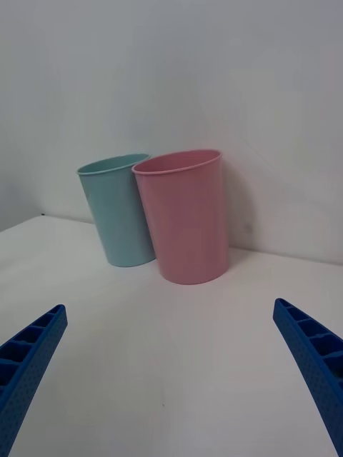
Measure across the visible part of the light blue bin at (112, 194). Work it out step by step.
Real size: about 26.4 cm
Edge pixels: (112, 158), (128, 266)
Size in the image = sqrt((128 - 112)^2 + (266 - 158)^2) = 109 px
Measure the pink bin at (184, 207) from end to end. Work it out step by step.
Real size: about 26.5 cm
Edge pixels: (175, 152), (189, 283)
Size in the image = sqrt((189 - 175)^2 + (283 - 152)^2) = 132 px
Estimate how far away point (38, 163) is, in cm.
98.3
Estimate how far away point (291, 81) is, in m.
0.430
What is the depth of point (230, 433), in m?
0.285
